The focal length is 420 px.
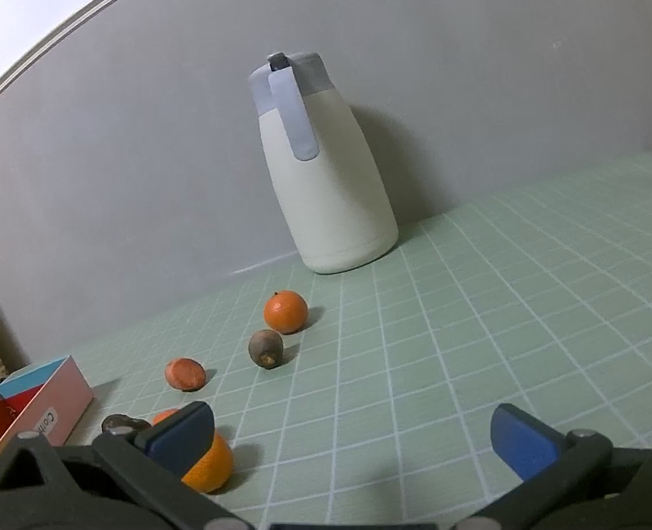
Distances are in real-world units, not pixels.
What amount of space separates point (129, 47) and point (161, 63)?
7.2 centimetres

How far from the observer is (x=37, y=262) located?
0.70m

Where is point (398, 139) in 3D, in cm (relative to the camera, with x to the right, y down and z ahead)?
(9.9, -17.8, 58.1)

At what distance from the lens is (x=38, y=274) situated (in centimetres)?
71.0

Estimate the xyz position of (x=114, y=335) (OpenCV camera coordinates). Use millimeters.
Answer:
(-358, 111, 653)

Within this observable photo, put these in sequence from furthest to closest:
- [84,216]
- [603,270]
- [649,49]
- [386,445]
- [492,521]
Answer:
[84,216]
[649,49]
[603,270]
[386,445]
[492,521]

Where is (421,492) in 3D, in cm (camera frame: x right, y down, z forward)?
(4.3, 10.3, 17.2)

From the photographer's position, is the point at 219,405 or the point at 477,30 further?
the point at 477,30

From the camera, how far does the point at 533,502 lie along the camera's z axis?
5.6 cm

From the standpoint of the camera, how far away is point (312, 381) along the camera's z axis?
0.31 m

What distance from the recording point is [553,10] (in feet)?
1.61

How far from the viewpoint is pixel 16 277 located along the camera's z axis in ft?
2.35

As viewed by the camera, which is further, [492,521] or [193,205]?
[193,205]

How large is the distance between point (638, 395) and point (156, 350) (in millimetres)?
507

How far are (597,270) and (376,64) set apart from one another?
41.3 centimetres

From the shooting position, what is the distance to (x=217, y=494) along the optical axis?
220mm

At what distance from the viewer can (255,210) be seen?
0.63 metres

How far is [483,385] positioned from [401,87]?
46.0 cm

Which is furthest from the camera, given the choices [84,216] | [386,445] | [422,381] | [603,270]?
[84,216]

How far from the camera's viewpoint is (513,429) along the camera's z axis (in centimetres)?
10.6

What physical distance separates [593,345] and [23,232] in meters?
0.90

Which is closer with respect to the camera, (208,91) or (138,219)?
(208,91)

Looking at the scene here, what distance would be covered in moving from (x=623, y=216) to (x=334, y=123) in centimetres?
32.8
